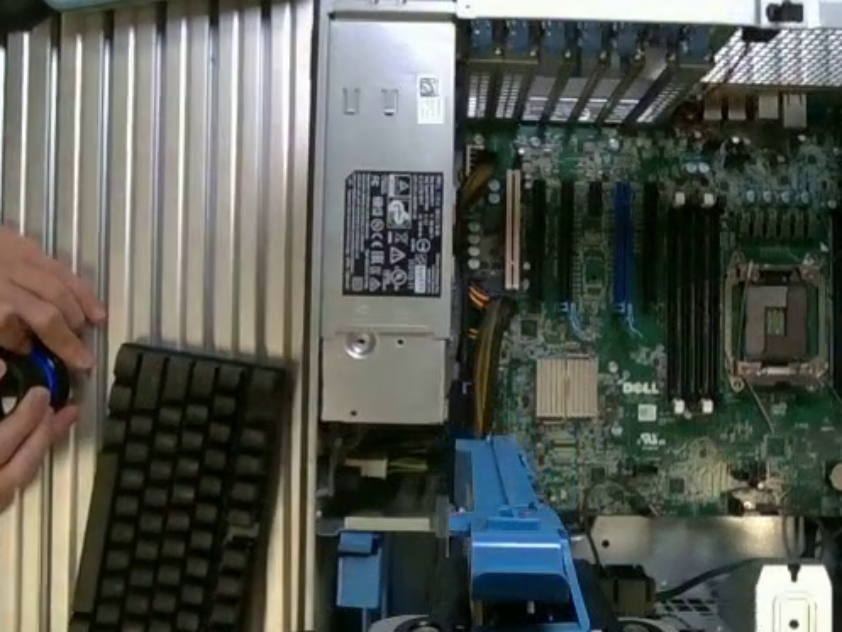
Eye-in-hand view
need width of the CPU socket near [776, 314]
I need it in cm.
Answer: roughly 7.6 cm
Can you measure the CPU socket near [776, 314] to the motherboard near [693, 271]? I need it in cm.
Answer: Around 7.0 cm.
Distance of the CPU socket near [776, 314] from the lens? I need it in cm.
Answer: It's roughly 49.2 cm from the lens.
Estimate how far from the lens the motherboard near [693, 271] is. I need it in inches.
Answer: Estimated at 19.3 in.
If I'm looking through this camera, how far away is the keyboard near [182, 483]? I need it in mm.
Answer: 464 mm from the camera.
